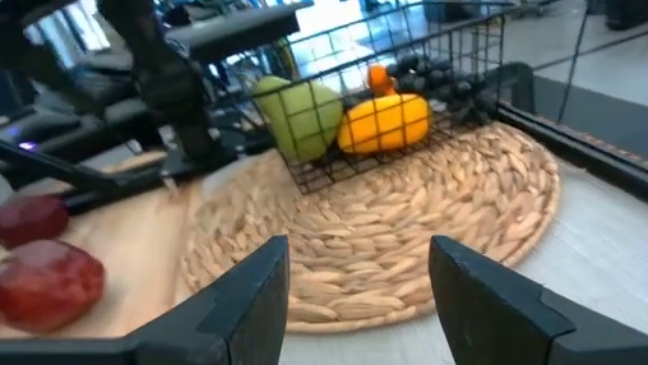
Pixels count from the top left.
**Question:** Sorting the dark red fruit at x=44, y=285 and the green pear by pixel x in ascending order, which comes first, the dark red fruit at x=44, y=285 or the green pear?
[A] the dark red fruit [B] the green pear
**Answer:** A

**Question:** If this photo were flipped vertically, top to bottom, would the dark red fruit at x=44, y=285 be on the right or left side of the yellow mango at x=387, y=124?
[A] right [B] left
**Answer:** B

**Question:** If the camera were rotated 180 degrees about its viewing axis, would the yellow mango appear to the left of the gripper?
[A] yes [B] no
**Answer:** A

